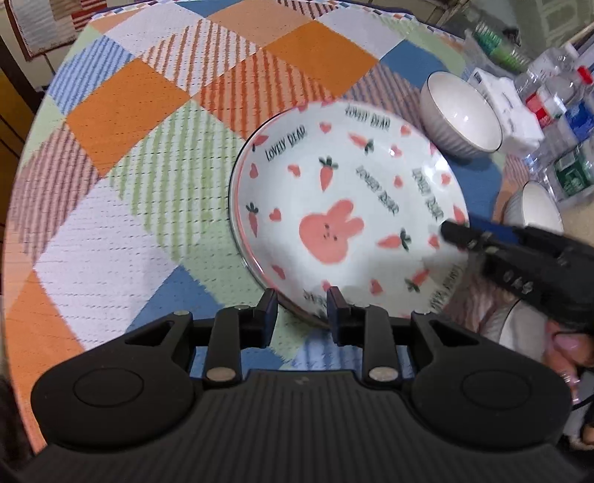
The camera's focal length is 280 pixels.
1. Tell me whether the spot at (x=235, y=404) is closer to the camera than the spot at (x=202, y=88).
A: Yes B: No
A
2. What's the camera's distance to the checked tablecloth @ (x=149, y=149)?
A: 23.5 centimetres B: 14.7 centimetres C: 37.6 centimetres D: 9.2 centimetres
A
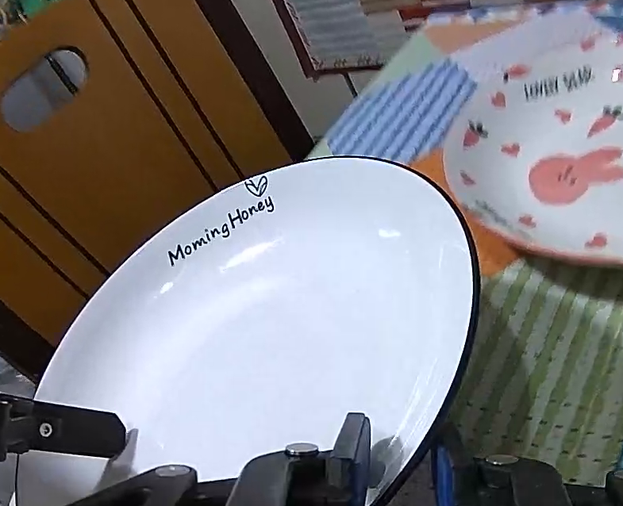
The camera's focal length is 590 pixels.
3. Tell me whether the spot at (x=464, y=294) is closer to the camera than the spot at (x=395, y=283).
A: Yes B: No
A
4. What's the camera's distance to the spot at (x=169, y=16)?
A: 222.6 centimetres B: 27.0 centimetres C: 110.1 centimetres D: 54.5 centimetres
D
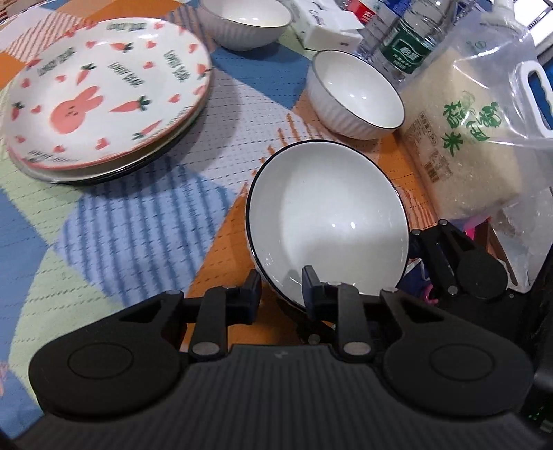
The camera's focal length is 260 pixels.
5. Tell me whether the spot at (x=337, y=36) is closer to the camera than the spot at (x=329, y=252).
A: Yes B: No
B
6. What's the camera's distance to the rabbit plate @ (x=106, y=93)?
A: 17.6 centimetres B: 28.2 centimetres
A
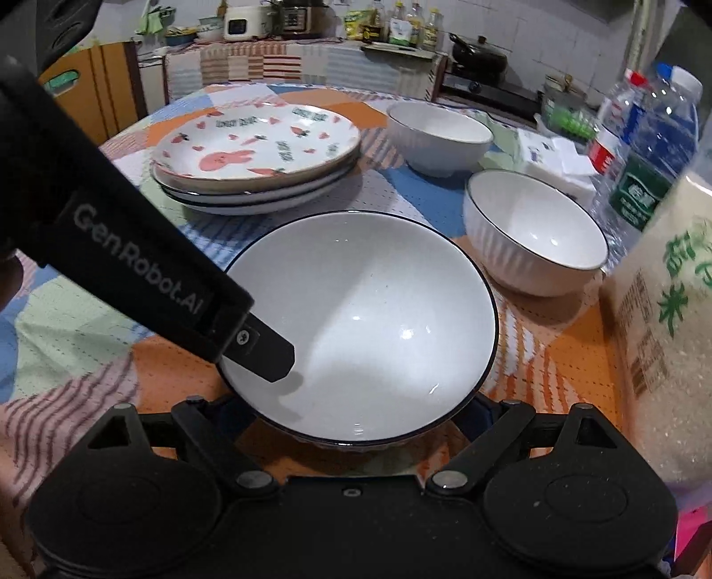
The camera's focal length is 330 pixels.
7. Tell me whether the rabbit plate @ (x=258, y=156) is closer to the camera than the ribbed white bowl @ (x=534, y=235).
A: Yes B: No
B
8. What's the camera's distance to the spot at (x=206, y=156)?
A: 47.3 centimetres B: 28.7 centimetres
B
